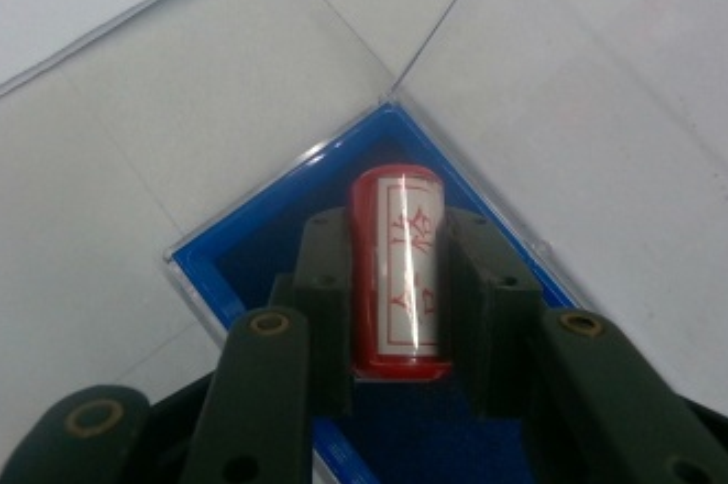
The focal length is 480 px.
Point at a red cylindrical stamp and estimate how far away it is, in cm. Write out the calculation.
Location: (396, 194)
Opposite edges: (395, 165), (402, 379)
Apparent size = sqrt((402 - 395)^2 + (379 - 165)^2) = 214 px
True size ≈ 4.4 cm
Distance from the camera = focal length * true size / apparent size = 480 * 4.4 / 214 = 9.9 cm
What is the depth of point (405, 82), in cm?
17.4
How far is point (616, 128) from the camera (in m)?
0.18
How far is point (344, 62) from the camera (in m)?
0.17
